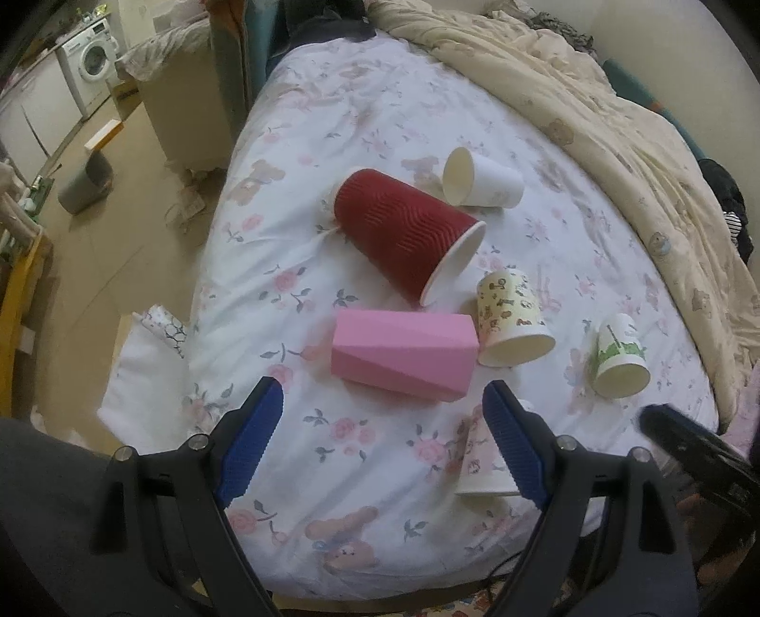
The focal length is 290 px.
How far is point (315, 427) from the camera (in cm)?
19.4
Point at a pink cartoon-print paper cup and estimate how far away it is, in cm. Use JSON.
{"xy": [484, 474], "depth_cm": 16.7}
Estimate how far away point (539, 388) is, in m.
0.25
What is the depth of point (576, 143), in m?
0.40
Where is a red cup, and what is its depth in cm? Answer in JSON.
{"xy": [421, 240], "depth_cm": 20.6}
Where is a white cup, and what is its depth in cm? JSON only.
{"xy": [473, 178], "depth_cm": 26.7}
